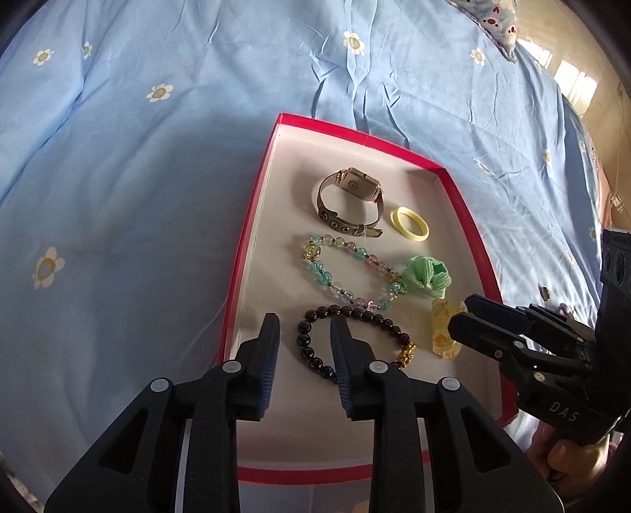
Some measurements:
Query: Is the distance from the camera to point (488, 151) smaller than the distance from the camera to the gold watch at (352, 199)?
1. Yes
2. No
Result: 2
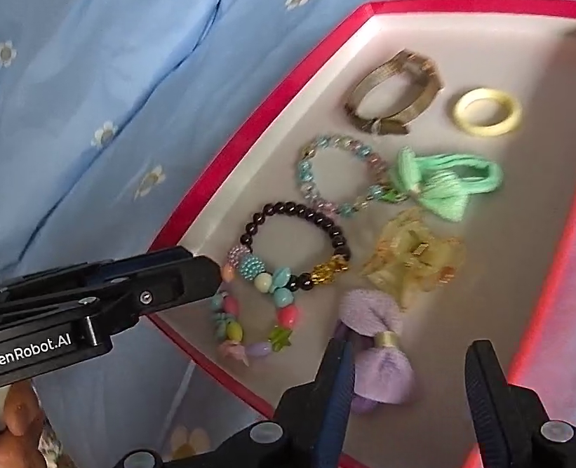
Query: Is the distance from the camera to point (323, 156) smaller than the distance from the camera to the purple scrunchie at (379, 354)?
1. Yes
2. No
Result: 2
